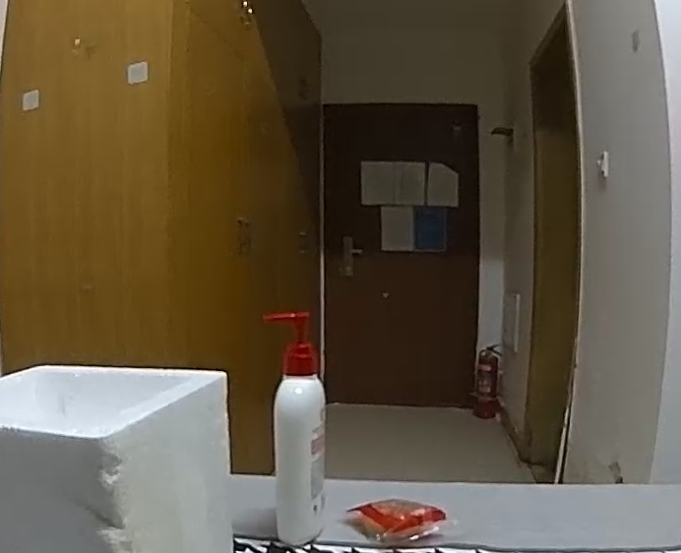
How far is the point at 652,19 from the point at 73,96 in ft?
5.192

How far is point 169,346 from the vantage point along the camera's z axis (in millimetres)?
1582

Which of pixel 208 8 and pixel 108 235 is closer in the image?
pixel 108 235

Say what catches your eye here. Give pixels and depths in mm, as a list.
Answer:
- red packet (399,519): 491 mm
- pump bottle (300,458): 481 mm
- grey table (544,507): 563 mm
- white foam box (77,507): 277 mm

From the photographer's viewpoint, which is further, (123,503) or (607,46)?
(607,46)

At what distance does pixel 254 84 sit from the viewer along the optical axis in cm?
238.3

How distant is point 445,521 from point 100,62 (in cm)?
156.0

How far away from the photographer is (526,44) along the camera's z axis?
2.987 metres

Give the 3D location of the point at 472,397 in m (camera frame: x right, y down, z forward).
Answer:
(0.898, 0.789, 3.944)

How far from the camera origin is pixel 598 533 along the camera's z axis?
0.492 m

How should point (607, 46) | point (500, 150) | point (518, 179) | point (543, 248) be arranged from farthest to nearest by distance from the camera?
1. point (500, 150)
2. point (518, 179)
3. point (543, 248)
4. point (607, 46)

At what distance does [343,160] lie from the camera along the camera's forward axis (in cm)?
405.6

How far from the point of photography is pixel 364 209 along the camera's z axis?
4.044m

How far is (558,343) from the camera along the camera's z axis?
281.0cm

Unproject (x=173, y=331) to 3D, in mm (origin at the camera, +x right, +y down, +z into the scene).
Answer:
(-455, 142, 1603)

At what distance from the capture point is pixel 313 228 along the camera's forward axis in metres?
3.763

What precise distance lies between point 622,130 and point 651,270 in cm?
47.5

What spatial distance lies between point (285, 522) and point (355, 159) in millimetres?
3704
